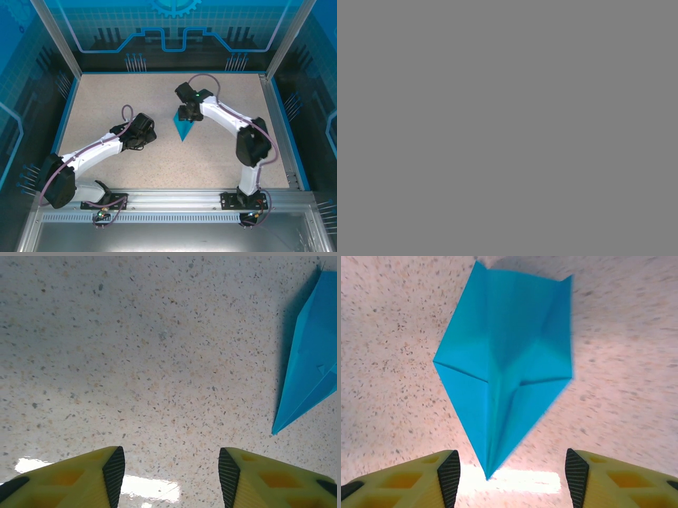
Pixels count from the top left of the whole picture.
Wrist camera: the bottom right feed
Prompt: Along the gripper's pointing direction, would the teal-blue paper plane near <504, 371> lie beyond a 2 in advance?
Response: yes

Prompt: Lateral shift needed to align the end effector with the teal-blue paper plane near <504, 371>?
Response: left: 0.3 in

